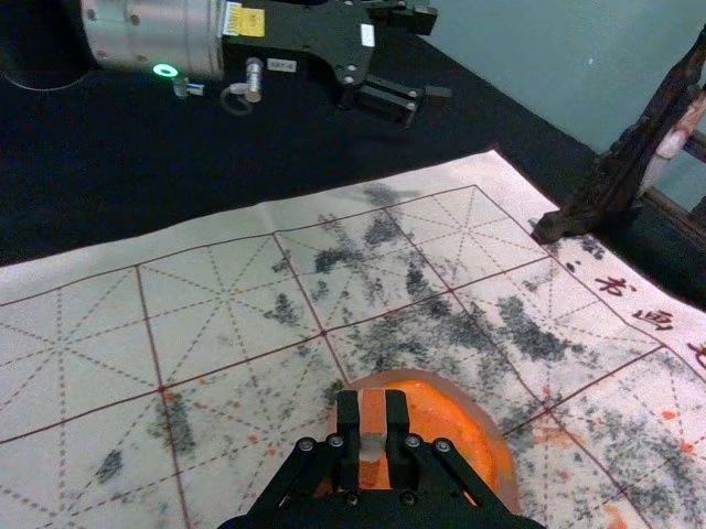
Of the pair the block at pixel <374, 417> and the ink dish at pixel <499, 450>, the one farther out is the ink dish.
Pixel <55, 452> appears at a camera distance of 21.4 cm.
Of pixel <437, 64> and pixel <691, 403>, the more remote from the camera is pixel <437, 64>.
Measured from the camera, pixel <610, 362> is 27.0 cm away.
Pixel <82, 342> has a depth from the camera of 25.7 cm.
Pixel <516, 222> sits 36.8 cm from the camera.
The range from the camera to pixel <310, 222> is 34.8 cm.
